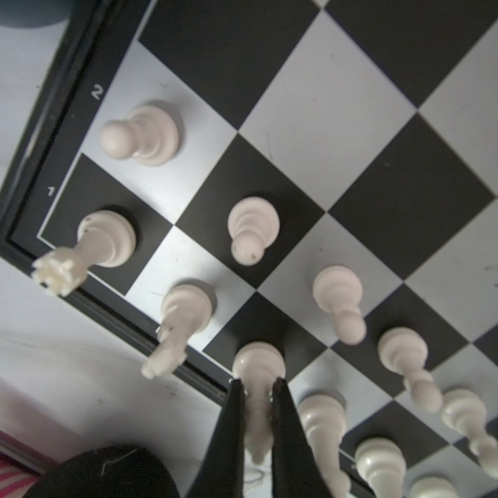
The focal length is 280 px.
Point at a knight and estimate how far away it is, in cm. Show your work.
Location: (184, 318)
Endpoints: (157, 376), (197, 284)
Apparent size = √((197 − 157)² + (376 − 284)²) = 100 px
Actual size ≈ 3.0 cm
Depth = focal length × actual size / apparent size = 280 × 3.0 / 100 = 8.4 cm
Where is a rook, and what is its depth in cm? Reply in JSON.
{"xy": [102, 241], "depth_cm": 8.6}
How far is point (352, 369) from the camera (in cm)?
10.8
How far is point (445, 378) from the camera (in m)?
0.106
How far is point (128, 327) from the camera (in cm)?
10.8
